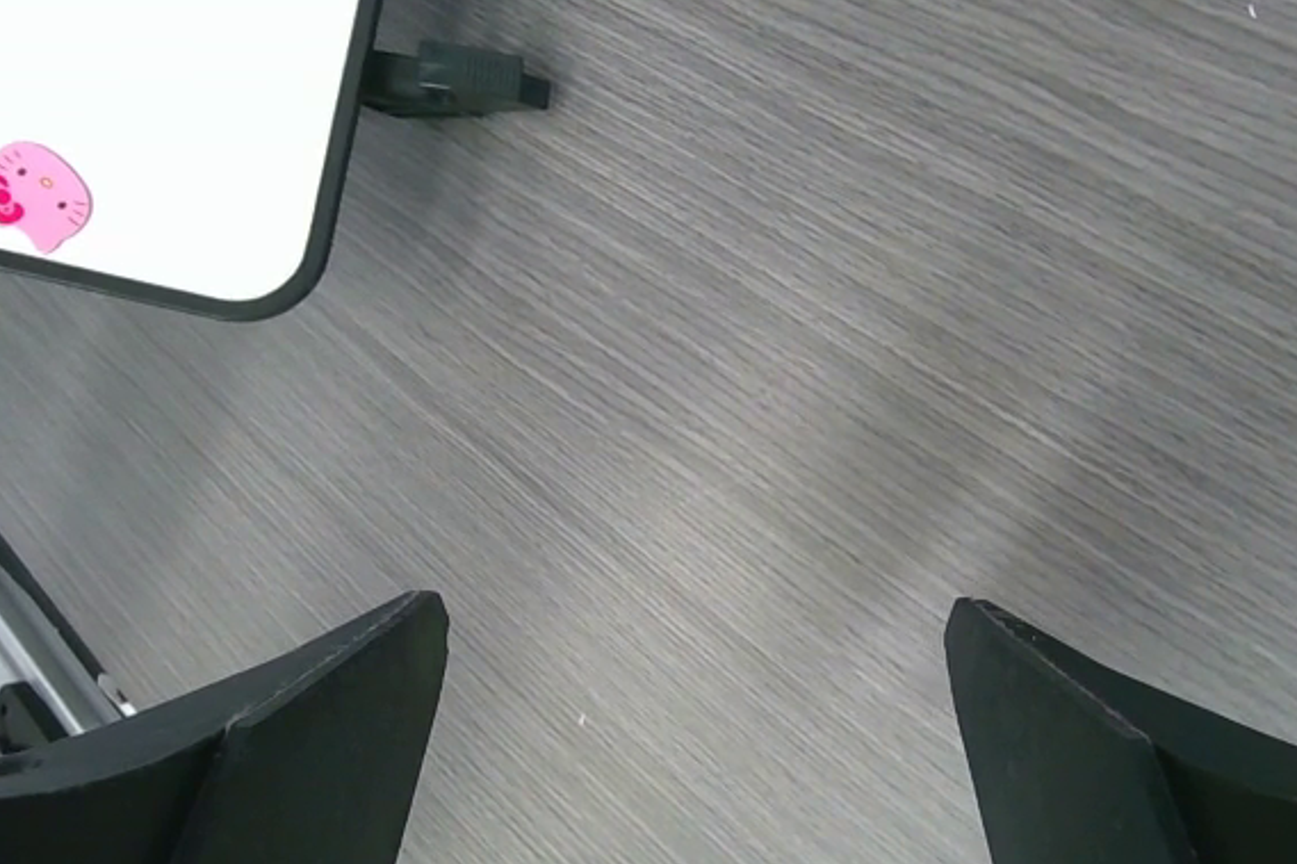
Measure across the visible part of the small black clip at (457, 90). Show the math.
Real size ≈ 2.5 cm
Edge pixels: (457, 44), (457, 117)
Apparent size = 117 - 44 = 73 px
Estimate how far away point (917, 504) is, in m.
0.241
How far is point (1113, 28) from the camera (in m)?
0.212
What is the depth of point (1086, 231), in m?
0.218
